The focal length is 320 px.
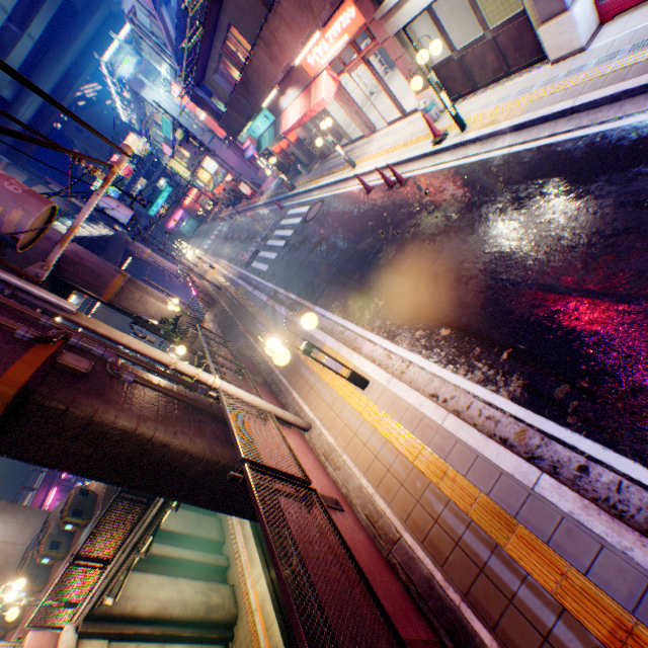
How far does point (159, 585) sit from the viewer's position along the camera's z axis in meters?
12.8

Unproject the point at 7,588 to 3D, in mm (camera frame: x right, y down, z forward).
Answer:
(-15106, 12641, 15469)

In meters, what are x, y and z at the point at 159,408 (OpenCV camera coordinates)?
(-3.82, 1.97, 7.53)

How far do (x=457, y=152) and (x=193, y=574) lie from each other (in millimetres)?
19477

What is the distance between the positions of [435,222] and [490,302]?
3.17 m

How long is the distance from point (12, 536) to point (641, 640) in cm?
2964

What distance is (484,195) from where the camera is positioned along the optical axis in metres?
7.09

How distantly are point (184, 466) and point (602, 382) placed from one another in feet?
24.7

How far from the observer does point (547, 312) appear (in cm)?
473

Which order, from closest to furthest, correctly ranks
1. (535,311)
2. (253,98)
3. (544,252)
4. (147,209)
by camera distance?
(535,311), (544,252), (253,98), (147,209)

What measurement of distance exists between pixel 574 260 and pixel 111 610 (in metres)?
16.8

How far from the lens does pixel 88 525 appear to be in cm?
1486

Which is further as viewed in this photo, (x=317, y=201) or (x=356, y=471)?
(x=317, y=201)

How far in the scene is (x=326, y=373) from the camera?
7.62 m

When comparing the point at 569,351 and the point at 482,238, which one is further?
the point at 482,238

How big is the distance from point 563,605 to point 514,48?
1057cm

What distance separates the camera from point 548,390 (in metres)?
4.19

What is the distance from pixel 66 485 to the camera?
2962 centimetres

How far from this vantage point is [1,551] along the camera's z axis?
1883cm

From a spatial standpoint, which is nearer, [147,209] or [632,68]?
[632,68]

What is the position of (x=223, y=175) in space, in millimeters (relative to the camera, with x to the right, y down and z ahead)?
(-10028, -14764, 32250)

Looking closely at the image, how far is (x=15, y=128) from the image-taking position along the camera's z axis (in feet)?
131

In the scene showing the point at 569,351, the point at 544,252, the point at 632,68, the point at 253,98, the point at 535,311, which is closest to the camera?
the point at 569,351
